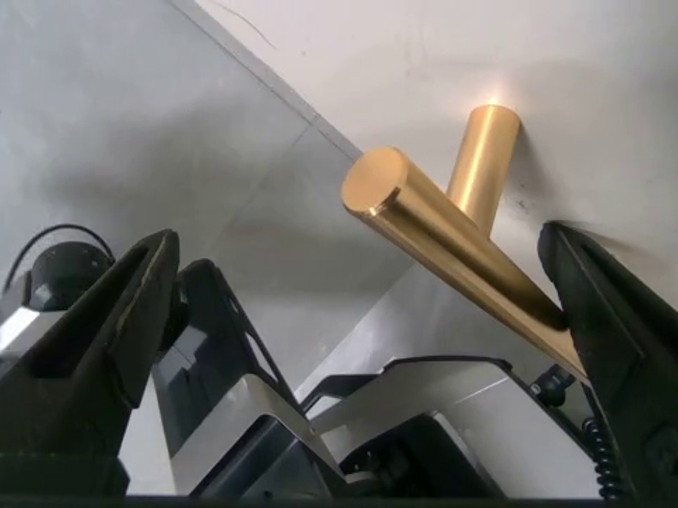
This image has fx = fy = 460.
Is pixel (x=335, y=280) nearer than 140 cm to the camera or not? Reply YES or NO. YES.
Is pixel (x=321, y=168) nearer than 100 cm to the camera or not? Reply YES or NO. YES.
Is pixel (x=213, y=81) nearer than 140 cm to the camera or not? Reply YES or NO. YES.
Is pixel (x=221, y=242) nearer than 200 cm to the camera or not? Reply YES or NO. YES.
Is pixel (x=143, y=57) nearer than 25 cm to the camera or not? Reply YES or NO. NO.
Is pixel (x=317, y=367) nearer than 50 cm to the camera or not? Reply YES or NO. NO.
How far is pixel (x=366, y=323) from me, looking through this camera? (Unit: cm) 100
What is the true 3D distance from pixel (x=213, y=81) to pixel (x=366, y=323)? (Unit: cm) 58
